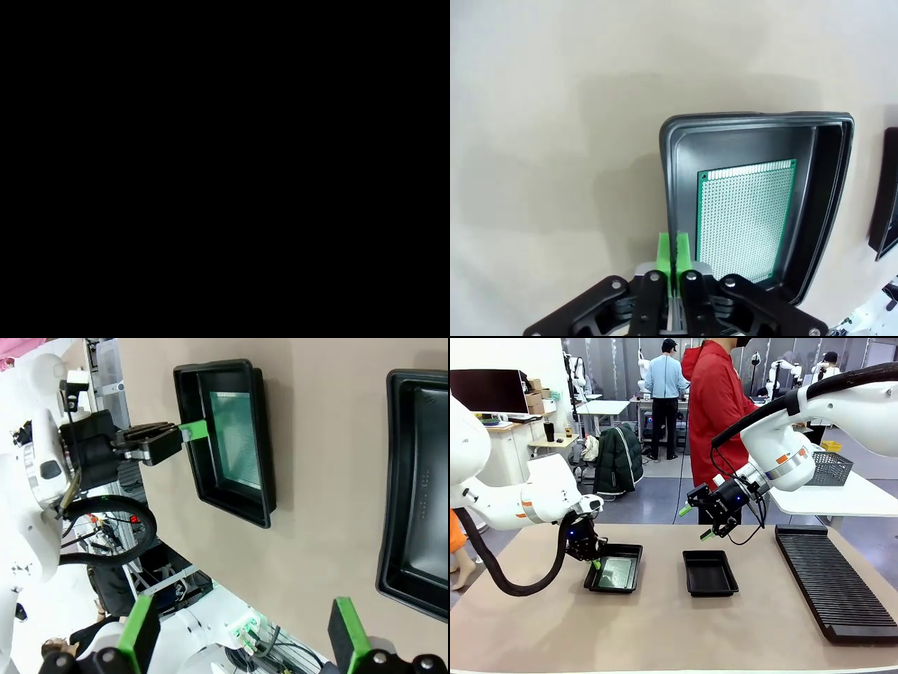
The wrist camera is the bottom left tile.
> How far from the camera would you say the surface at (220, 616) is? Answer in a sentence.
The camera is 29.9 inches from the surface at (220, 616).
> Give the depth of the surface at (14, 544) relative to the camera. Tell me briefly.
Somewhere near 12.5 inches.
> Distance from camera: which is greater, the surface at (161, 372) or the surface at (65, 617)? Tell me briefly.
Farther: the surface at (65, 617)
